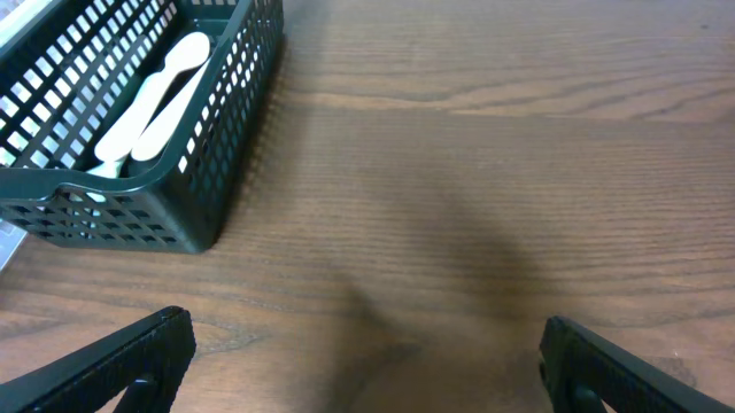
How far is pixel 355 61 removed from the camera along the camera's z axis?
340 mm

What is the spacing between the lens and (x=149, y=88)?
304mm

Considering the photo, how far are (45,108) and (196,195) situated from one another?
0.127 metres

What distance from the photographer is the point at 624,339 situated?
0.644ft

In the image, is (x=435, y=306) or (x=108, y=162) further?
(x=108, y=162)

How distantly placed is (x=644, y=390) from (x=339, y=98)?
0.285 metres

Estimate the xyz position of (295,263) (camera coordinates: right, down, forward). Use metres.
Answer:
(-0.041, 0.035, 0.224)

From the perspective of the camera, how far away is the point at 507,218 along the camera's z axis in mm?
241

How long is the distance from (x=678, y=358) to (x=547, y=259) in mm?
77

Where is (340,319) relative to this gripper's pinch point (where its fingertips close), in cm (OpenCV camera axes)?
(-1.3, 2.8, 10.9)

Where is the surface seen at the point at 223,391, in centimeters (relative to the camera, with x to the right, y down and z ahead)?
(-7.0, 9.3, 18.4)

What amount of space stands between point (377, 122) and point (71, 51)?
215 mm

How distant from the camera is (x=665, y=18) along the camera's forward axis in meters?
0.378

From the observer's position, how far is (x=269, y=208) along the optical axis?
0.247 metres

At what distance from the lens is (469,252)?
0.227 meters

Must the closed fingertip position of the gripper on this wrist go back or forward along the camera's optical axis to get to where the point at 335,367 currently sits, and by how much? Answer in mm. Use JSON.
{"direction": "forward", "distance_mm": 95}

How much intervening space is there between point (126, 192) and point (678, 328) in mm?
281

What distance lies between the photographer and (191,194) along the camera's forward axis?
188 millimetres

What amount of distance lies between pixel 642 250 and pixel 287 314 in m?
0.217

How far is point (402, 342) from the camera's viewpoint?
19.7 cm

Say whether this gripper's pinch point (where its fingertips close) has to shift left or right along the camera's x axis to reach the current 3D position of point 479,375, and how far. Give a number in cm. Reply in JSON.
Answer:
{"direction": "right", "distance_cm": 5.8}

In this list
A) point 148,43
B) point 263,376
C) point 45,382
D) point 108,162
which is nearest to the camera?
point 45,382

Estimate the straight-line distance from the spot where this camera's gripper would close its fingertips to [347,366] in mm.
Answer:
107

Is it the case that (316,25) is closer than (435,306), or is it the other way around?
(435,306)

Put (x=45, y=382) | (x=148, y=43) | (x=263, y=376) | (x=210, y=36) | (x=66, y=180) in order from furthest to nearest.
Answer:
1. (x=210, y=36)
2. (x=148, y=43)
3. (x=263, y=376)
4. (x=66, y=180)
5. (x=45, y=382)

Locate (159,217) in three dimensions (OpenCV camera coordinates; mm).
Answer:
(-100, 6, 181)

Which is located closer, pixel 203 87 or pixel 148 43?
pixel 203 87
